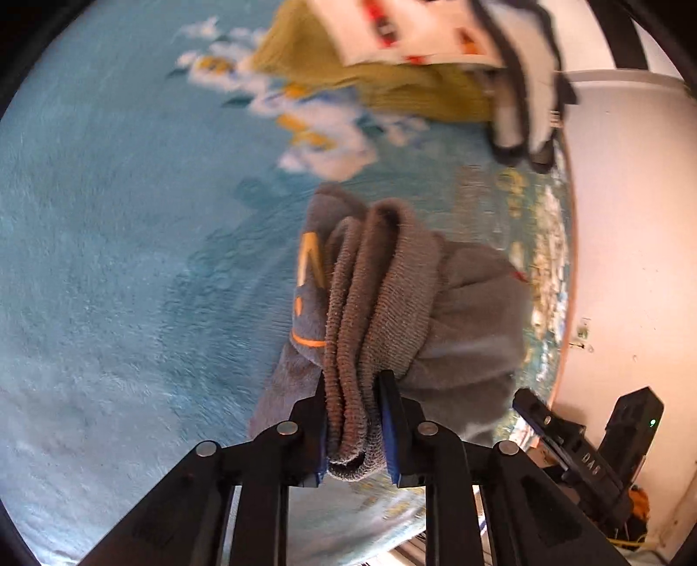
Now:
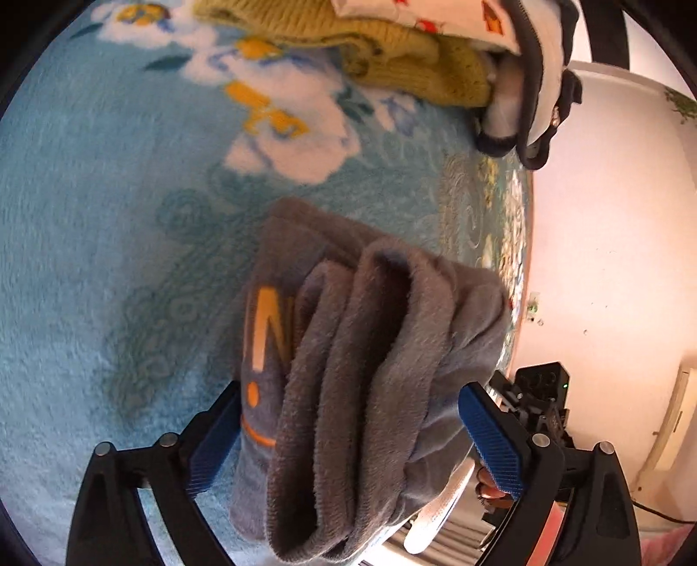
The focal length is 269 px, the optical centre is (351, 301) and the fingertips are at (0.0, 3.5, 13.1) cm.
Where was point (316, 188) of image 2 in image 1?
[343, 183]
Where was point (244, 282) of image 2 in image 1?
[290, 237]
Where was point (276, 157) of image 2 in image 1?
[312, 163]
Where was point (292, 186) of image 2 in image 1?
[325, 181]
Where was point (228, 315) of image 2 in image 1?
[275, 256]
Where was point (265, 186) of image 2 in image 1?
[305, 180]
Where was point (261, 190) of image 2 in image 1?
[302, 182]
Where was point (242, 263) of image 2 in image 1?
[289, 225]
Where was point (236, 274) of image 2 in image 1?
[285, 231]
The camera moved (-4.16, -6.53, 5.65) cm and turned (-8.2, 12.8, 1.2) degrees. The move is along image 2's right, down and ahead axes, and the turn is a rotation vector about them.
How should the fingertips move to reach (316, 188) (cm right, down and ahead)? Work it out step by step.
In image 1: (343, 183)
Lens distortion: too large to triangulate
Depth ≈ 13.3 cm
Right of the camera ≈ -1.8 cm
Down from the camera ≈ -6.0 cm
Offset = (right, down, depth) - fingertips = (-1.8, -6.0, 13.3) - (0.0, 3.5, 13.1) = (-1.8, -9.5, 0.2) cm
Between the fingers? no
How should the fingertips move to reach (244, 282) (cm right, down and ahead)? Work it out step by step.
In image 1: (290, 237)
Lens distortion: small
Without the rotation = (290, 237) rotated by (8.2, -12.8, -1.2) degrees = (215, 189)
Disparity in y = 189 - 282 = -93 px
Pixels from centre = 189 - 301 = -112 px
Depth = (focal length * move down - pixels from centre * move ahead) / disparity = (269 * (-6.53) - (-112) * 5.65) / (-93) = (-1756.57 - (-632.8)) / (-93) = -1123.77 / (-93) = 12.1 cm
Right of the camera ≈ -5.2 cm
Down from the camera ≈ -0.9 cm
Offset = (right, down, depth) - fingertips = (-5.2, -0.9, 12.1) - (0.0, 3.5, 13.1) = (-5.2, -4.4, -1.0) cm
Between the fingers? no
